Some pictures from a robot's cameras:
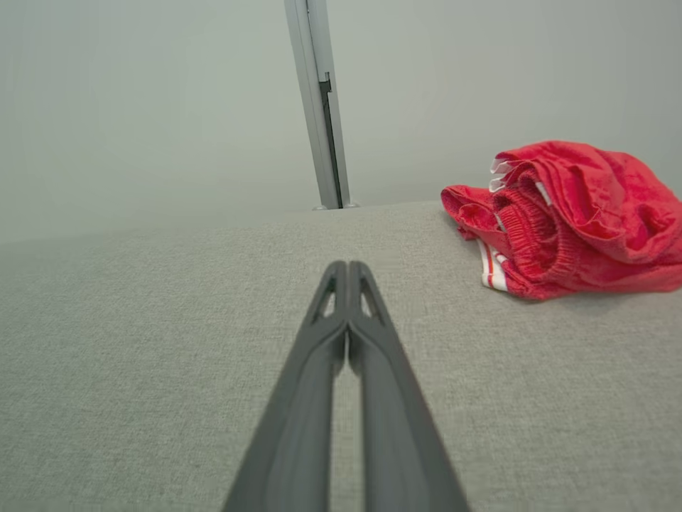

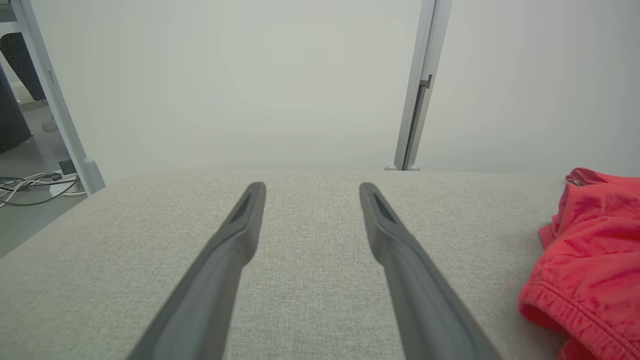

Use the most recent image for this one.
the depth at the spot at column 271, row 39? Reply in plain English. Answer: The camera sees the spot at column 271, row 39 at a depth of 24.0 in.
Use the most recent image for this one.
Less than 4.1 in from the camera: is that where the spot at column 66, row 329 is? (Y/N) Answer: N
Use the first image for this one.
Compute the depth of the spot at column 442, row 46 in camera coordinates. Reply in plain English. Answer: From where the picture was taken, the spot at column 442, row 46 is about 23.1 in away.
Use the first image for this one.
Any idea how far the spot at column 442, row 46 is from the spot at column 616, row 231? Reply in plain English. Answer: Measured point to point, the spot at column 442, row 46 and the spot at column 616, row 231 are 20.1 in apart.
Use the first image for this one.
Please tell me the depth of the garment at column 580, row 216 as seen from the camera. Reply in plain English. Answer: The picture puts the garment at column 580, row 216 at a depth of 9.3 in.
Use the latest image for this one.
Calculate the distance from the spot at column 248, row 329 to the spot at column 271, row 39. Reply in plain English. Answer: A string stretched from the spot at column 248, row 329 to the spot at column 271, row 39 would measure 24.7 in.
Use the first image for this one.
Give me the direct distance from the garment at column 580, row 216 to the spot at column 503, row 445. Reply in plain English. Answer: The segment joining the garment at column 580, row 216 and the spot at column 503, row 445 has a length of 6.4 in.
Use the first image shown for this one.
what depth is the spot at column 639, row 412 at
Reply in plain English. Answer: From the lens, the spot at column 639, row 412 is about 7.1 in away.
